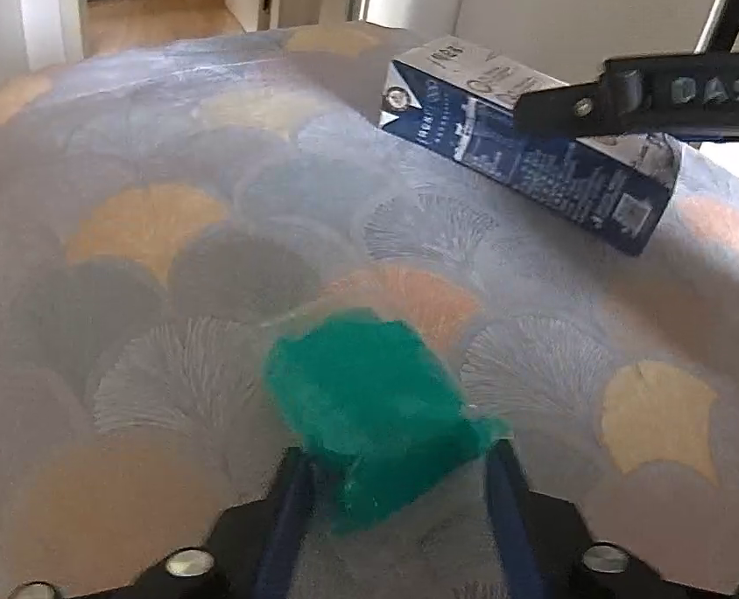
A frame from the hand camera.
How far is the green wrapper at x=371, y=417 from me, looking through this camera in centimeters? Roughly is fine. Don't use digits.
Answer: Twelve centimetres
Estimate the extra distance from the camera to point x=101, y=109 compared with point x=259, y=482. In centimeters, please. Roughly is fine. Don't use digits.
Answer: Ten centimetres
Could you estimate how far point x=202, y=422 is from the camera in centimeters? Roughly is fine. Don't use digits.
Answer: Thirteen centimetres
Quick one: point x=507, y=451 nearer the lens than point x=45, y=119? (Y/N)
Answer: Y
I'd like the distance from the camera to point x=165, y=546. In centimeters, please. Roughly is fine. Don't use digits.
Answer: Eleven centimetres
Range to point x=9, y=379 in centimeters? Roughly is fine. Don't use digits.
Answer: Thirteen centimetres
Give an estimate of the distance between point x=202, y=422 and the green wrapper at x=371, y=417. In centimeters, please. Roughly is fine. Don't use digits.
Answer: Five centimetres
